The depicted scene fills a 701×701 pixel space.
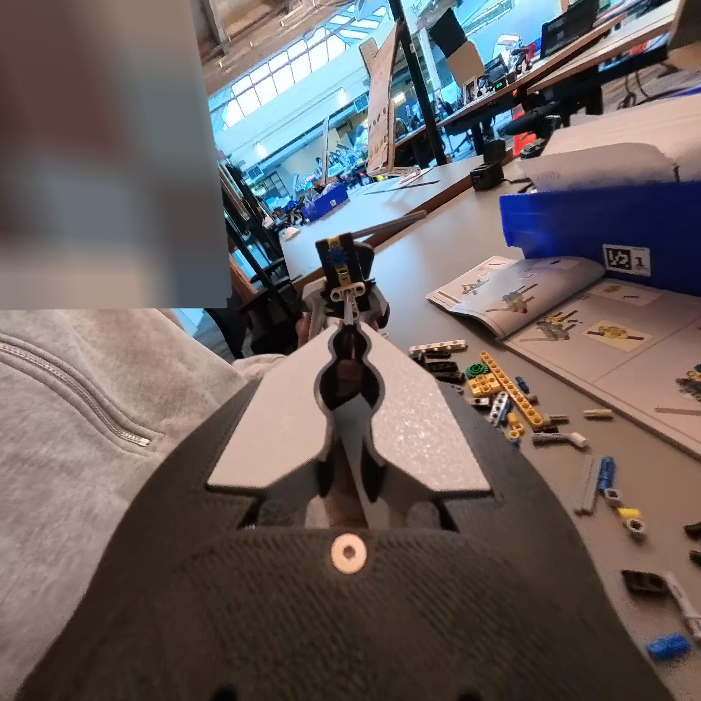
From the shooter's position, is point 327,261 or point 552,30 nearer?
point 327,261

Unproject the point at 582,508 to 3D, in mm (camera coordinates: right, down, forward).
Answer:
(138, 93, 174)

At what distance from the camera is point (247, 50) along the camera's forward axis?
4.75 meters

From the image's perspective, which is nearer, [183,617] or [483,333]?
[183,617]

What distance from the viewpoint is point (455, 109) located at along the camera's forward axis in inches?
127.02

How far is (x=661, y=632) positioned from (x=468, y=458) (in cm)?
16.1

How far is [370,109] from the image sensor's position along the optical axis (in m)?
1.32

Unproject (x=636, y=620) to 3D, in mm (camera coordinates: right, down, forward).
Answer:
(134, 126, 137)

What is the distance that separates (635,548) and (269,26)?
7086 millimetres

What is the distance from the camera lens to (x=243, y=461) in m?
0.07

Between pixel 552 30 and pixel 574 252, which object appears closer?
pixel 574 252

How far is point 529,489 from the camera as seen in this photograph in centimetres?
6.4

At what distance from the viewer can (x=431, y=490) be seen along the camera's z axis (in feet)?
0.21

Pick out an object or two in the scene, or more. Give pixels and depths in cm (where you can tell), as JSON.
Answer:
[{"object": "blue bin", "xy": [606, 227], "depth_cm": 27.3}, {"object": "open instruction booklet", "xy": [531, 303], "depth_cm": 31.0}, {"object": "white connector", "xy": [347, 294], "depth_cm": 20.0}, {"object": "thin grey rod", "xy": [347, 317]}]

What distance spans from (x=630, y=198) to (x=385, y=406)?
0.30 m

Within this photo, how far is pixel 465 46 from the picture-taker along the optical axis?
85.44 inches

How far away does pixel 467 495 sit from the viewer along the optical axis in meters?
0.06

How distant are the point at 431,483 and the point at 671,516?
7.46 inches
